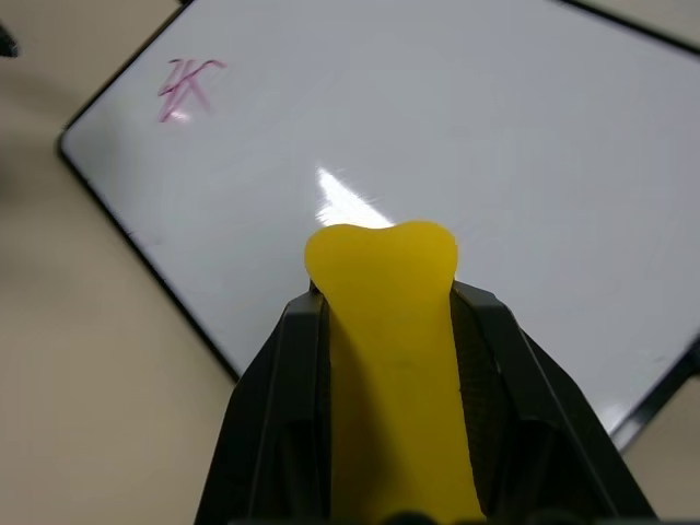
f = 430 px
**does the point at (263, 368) sit closer to the lens than the eraser at (383, 317) does**
yes

**Find the depth of the point at (539, 363). Use inches. Just the number.**
3

**How far away does the point at (356, 347) sit from the point where this was shot (inches)? Just the number.**
4

**Give the depth of the point at (394, 396) relative to the camera. Use inches. Just the number.**
3

**Find the distance between the point at (386, 348) and the camera. Use inches. Just the number.**
4

**depth from camera for the point at (469, 327)
Use inches. Just the number.**
3

